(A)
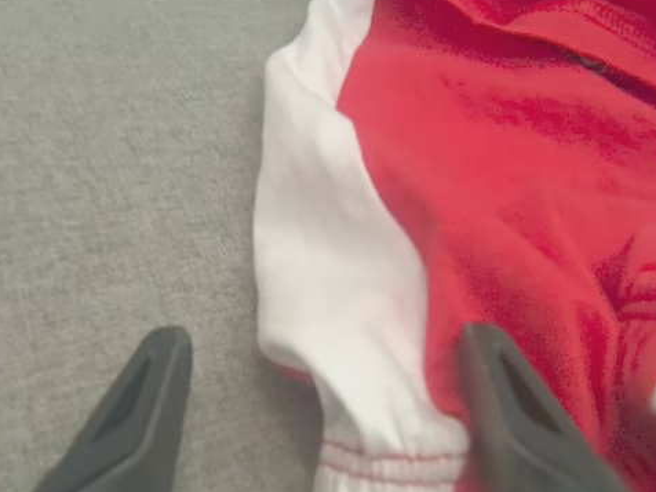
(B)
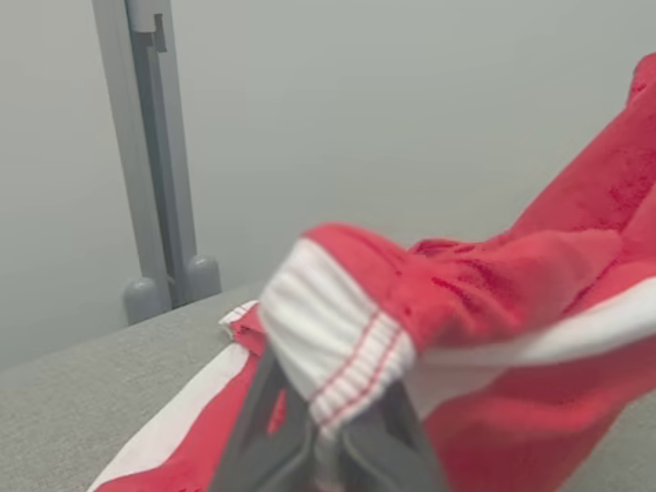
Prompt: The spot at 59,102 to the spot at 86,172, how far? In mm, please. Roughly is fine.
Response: Best guess: 68 mm.

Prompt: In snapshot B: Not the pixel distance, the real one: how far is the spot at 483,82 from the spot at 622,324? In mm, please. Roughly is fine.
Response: 827 mm or so.

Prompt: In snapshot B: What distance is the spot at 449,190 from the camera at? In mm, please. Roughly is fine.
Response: 960 mm or so.

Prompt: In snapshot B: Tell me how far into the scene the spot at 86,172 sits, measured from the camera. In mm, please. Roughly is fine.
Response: I'd estimate 643 mm.

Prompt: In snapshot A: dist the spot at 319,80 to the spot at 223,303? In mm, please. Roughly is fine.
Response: ~81 mm

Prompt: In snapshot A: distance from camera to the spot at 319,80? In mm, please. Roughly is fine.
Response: About 187 mm.

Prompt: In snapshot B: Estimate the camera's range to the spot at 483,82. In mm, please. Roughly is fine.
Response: Around 908 mm.

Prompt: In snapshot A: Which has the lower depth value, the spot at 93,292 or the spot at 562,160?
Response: The spot at 93,292 sits closer.

